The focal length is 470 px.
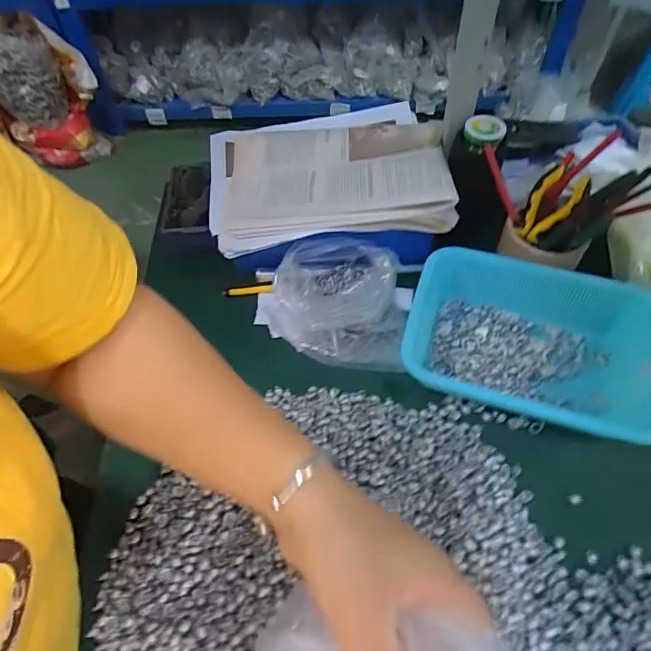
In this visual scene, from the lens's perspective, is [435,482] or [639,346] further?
[639,346]

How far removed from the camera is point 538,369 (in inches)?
21.51

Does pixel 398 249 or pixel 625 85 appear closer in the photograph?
pixel 398 249

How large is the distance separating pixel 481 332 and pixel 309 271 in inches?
9.07

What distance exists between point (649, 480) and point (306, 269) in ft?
1.451

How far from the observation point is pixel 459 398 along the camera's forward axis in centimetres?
53.3

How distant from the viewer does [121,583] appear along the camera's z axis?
437 millimetres

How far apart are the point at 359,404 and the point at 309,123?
1.420 feet

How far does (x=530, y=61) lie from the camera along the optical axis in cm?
173.9

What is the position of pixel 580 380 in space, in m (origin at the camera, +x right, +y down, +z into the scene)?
(0.295, 0.063, 0.540)

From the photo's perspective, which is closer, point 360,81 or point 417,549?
point 417,549

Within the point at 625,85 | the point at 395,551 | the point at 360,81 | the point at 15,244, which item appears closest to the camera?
the point at 15,244

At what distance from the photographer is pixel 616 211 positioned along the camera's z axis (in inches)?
20.11

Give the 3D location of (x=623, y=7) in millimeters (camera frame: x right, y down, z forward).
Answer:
(902, -965, 1379)

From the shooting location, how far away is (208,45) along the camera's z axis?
90.69 inches

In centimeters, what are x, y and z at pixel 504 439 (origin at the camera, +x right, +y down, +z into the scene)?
(19.5, 12.4, 51.0)

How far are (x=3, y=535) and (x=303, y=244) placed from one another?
0.431m

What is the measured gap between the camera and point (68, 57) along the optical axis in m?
2.106

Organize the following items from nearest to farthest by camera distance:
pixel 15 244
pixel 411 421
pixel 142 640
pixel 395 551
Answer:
1. pixel 15 244
2. pixel 395 551
3. pixel 142 640
4. pixel 411 421

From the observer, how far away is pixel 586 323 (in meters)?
0.569

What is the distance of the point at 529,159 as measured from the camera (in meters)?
0.663

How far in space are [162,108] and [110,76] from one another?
37.8 centimetres

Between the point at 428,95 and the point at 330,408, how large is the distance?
1760mm
